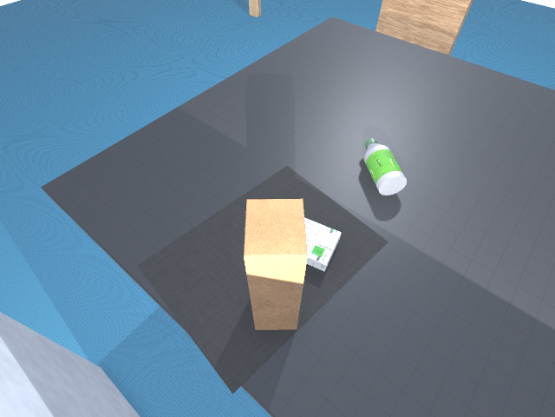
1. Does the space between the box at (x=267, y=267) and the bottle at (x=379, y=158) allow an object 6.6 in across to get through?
Yes
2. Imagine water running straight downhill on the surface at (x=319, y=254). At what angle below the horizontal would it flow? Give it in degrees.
0°
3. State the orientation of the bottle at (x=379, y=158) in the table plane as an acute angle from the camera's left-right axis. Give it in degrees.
80°
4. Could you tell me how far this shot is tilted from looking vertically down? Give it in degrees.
38°
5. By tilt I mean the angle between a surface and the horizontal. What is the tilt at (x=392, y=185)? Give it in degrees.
90°
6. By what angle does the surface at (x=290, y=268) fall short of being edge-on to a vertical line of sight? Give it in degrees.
0°
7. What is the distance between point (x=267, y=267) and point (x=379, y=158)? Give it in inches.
17.7 in
